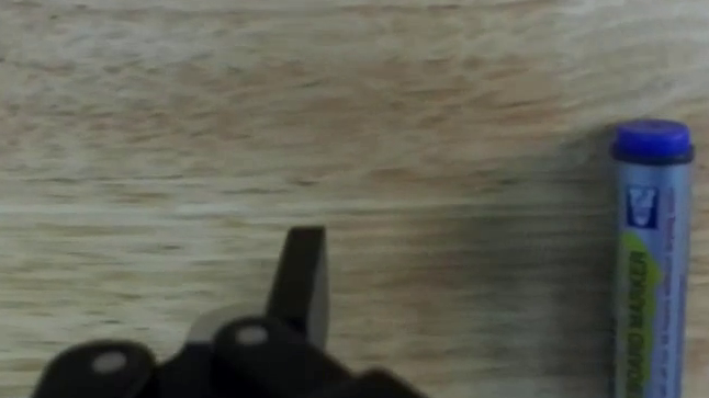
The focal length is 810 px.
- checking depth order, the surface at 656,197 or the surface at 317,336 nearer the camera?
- The surface at 317,336.
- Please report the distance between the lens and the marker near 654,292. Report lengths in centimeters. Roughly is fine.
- ~19 centimetres.
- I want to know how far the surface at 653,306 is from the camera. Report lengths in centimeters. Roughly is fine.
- ~19 centimetres.
